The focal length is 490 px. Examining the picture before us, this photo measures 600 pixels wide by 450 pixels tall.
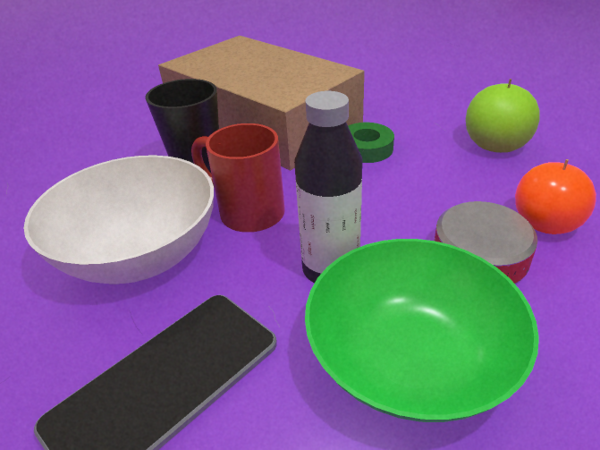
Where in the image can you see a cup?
(185,118)

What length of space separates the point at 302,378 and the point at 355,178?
0.150 meters

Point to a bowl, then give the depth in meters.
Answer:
[421,329], 0.371 meters

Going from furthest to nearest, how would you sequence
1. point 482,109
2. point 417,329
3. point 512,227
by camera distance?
point 482,109 → point 512,227 → point 417,329

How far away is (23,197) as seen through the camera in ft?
1.807

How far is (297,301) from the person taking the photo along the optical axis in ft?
1.338

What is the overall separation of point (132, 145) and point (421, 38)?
568 mm

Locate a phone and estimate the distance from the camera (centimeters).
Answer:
[160,383], 34.6 centimeters

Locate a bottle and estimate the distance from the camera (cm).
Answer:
(327,184), 35.2 cm

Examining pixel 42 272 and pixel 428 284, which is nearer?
pixel 428 284

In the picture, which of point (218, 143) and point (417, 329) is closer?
point (417, 329)

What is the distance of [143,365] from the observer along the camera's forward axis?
0.358m

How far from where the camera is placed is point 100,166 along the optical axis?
483 millimetres

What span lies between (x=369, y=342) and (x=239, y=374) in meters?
0.099

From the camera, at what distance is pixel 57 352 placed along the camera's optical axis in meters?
0.383

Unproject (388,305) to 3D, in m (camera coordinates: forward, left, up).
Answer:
(0.389, -0.072, -0.065)

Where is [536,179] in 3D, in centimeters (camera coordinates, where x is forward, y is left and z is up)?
(42.9, -21.4, 4.1)

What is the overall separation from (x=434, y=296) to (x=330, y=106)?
173 millimetres

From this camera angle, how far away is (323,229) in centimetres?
37.9

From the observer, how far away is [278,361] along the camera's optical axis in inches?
14.27

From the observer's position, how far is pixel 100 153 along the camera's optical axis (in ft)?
2.026
